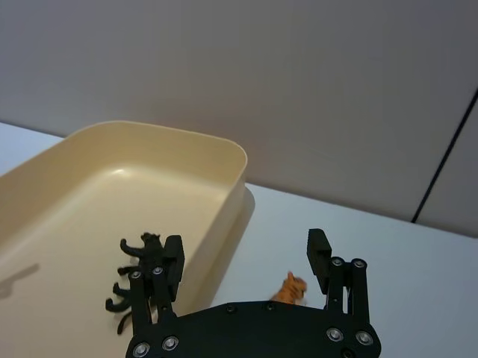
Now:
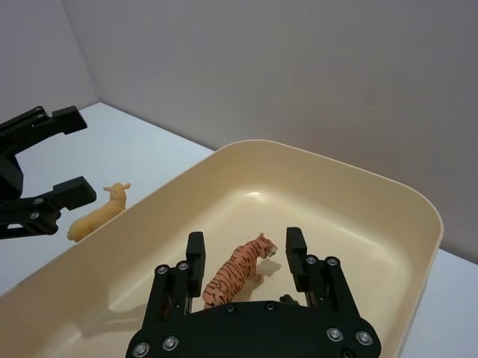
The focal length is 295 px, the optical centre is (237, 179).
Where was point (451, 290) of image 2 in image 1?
[268, 211]
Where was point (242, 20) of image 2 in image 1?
[80, 15]
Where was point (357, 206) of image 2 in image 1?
[200, 164]
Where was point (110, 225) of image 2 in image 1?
out of view
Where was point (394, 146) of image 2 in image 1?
[217, 113]
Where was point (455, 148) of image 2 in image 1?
[252, 107]
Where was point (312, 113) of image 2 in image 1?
[155, 94]
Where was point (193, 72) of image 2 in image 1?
[44, 66]
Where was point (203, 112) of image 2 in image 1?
[62, 105]
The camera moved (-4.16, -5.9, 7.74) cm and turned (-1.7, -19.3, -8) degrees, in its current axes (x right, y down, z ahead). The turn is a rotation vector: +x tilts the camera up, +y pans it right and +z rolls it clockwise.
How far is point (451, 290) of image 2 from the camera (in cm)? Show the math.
Match in image 1: (268, 211)
Lens distortion: small
With the camera's turn undone = (268, 211) rotated by (1.7, 19.3, 8) degrees = (371, 217)
Parallax in x = 371 - 451 = -80 px
Pixels from centre = 371 - 237 = 134 px
Depth = (focal length * move right - pixels from centre * move ahead) / parallax = (295 * (-4.16) - 134 * 7.74) / (-80) = (-1227.2 - 1037.16) / (-80) = -2264.36 / (-80) = 28.3 cm
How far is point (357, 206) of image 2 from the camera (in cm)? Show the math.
Match in image 1: (200, 164)
Lens distortion: small
With the camera's turn undone = (200, 164) rotated by (1.7, 19.3, 8) degrees = (303, 157)
Parallax in x = 303 - 357 = -54 px
Pixels from centre = 303 - 237 = 66 px
Depth = (focal length * move right - pixels from centre * move ahead) / parallax = (295 * (-4.16) - 66 * 7.74) / (-54) = (-1227.2 - 510.84) / (-54) = -1738.04 / (-54) = 32.2 cm
